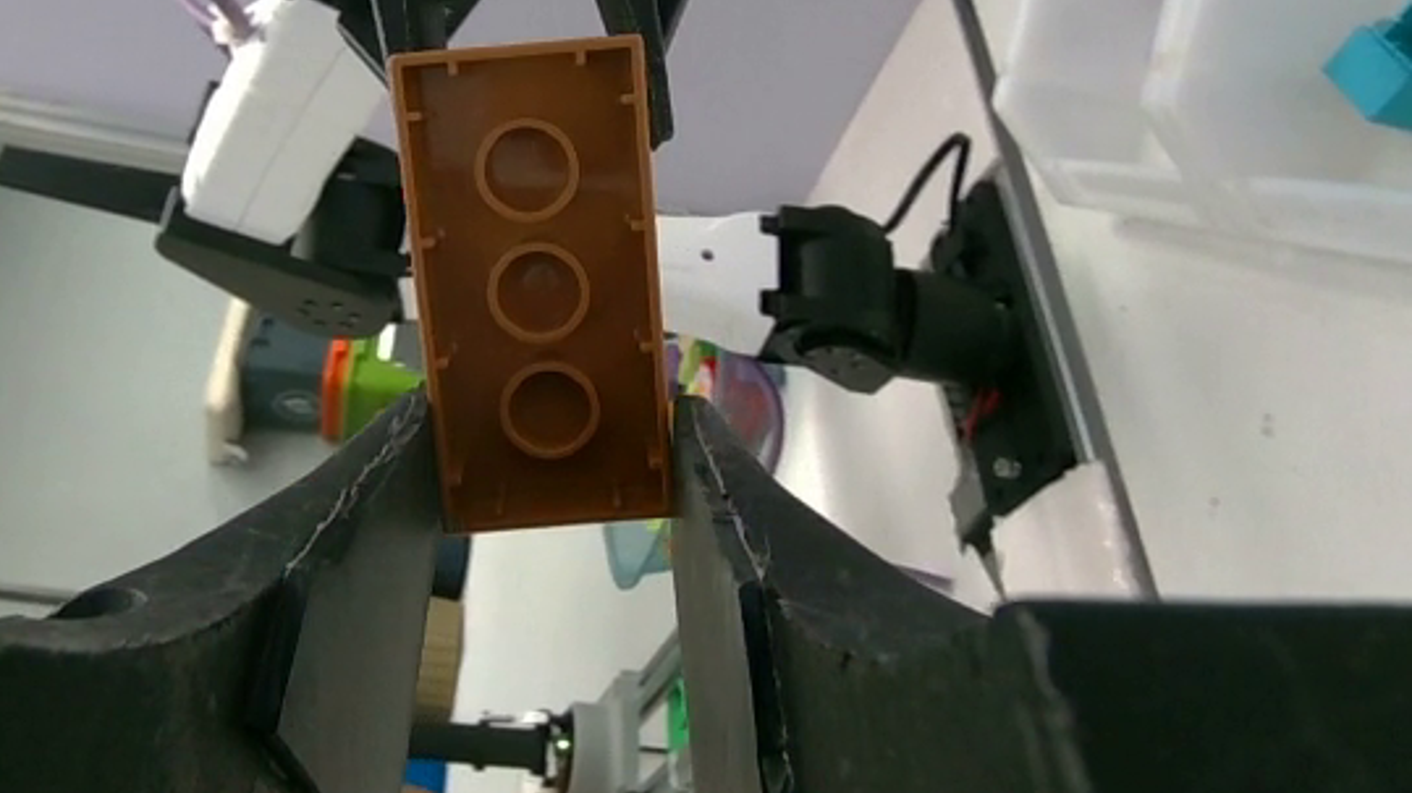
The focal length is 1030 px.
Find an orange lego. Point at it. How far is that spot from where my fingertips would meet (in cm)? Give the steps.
Where the fingertips would meet: pixel (556, 410), depth: about 14.9 cm
Orange lego: pixel (525, 142), depth: about 13.2 cm
Forward = object depth - fingertip depth = 13.2 - 14.9 = -1.7 cm
Right of the fingertips: about -0.3 cm
Down from the fingertips: about -3.6 cm
Total distance = sqrt(forward^2 + right^2 + down^2) = sqrt((-1.7)^2 + (-0.3)^2 + (-3.6)^2) = 4.0 cm
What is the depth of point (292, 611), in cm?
7.4
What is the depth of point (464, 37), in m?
0.80
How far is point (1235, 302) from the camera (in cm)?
42.4
